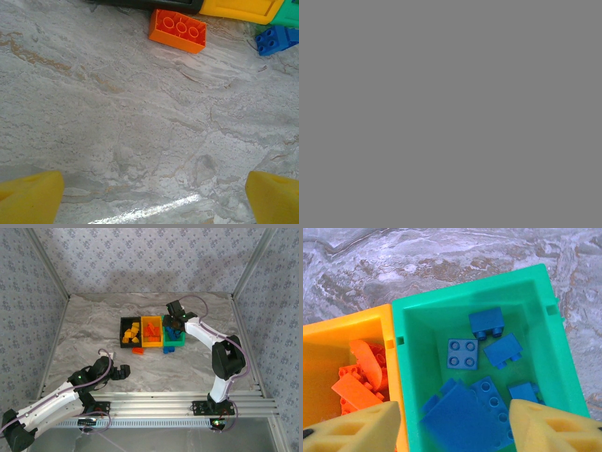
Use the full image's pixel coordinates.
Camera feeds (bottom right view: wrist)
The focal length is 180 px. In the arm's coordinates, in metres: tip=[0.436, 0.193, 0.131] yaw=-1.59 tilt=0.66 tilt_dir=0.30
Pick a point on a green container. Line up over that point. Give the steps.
Green container: pixel (424, 330)
Spot straight below the gripper: (476, 391)
Gap right in the picture ≈ -0.046 m
Gap up in the picture ≈ 0.060 m
Picture right, in the arm's axes = (cos(yaw), sin(yaw)) = (cos(-1.59), sin(-1.59)) = (-0.019, -1.000)
Picture up, in the arm's axes = (-sin(yaw), cos(yaw)) = (1.000, -0.019)
Move = gap right · picture right + gap up · picture up = -0.046 · (-0.019, -1.000) + 0.060 · (1.000, -0.019) = (0.061, 0.045) m
Goal = tip + move = (0.436, 0.193) + (0.061, 0.045) = (0.497, 0.238) m
Length of the move = √(0.061² + 0.045²) = 0.076 m
Lined up to begin with (within 0.02 m)? 0.076 ≥ 0.02, so no
